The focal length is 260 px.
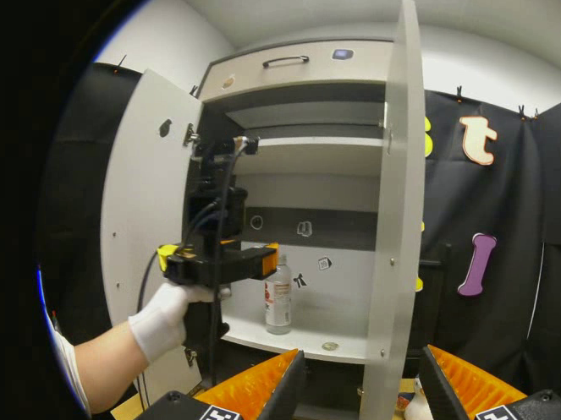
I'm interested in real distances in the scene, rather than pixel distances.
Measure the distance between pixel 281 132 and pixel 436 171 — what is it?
2.001 feet

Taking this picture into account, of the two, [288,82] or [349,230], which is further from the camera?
[349,230]

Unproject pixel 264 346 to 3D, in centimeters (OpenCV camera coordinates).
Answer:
(-5.3, 32.4, 48.0)

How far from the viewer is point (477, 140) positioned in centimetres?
81.6

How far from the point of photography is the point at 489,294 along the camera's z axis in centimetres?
73.6

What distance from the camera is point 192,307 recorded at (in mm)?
259

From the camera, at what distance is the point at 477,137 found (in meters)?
0.816

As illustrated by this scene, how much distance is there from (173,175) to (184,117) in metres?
0.164

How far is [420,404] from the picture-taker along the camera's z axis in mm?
392

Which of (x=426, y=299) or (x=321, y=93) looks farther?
(x=426, y=299)

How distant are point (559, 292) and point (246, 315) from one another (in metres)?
1.208

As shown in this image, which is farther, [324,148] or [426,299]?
[426,299]

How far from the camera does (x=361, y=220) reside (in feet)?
2.220

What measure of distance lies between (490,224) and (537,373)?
857 mm

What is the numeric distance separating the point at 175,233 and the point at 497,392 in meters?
0.630

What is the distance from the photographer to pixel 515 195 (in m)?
0.738

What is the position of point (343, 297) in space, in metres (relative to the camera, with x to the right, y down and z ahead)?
(0.175, 0.285, 0.679)

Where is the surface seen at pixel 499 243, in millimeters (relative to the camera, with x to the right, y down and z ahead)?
(872, 108, 748)

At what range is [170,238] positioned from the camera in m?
0.556

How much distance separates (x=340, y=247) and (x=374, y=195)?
7.40 inches

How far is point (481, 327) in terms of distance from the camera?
2.380 feet
